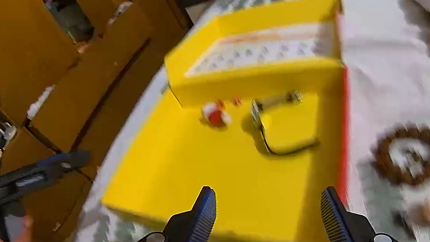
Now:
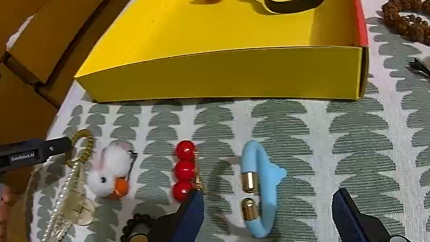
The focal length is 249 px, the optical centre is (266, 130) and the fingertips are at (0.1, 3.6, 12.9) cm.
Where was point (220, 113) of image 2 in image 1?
out of view
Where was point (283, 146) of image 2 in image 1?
out of view
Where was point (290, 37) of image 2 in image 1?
[285, 200]
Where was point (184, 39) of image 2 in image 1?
[195, 175]
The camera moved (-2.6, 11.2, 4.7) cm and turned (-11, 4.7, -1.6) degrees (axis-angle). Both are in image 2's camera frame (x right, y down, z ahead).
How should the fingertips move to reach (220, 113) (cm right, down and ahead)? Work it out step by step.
Same point in image 1: out of view, so can't triangulate
Depth ≈ 22.7 cm
Right of the camera = (x − centre x) × depth ÷ focal length = (220 − 266) × 22.7 ÷ 249 = -4.2 cm
Down from the camera = (y − centre y) × depth ÷ focal length = (113 − 130) × 22.7 ÷ 249 = -1.5 cm
From the fingertips = (right, down, depth) − fingertips = (-4.2, -1.5, 22.7) − (0.1, 3.6, 12.9) = (-4.3, -5.1, 9.8) cm
If I closed now, would that point be between the fingertips? no
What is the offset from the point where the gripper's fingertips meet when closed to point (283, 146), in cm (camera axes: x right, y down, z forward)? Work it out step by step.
Same point in image 1: out of view, so can't triangulate
Depth ≈ 19.5 cm
Right of the camera = (x − centre x) × depth ÷ focal length = (283 − 266) × 19.5 ÷ 249 = 1.3 cm
Down from the camera = (y − centre y) × depth ÷ focal length = (146 − 130) × 19.5 ÷ 249 = 1.3 cm
From the fingertips = (right, down, depth) − fingertips = (1.3, 1.3, 19.5) − (0.1, 3.6, 12.9) = (1.2, -2.3, 6.6) cm
If I closed now, would that point be between the fingertips? no
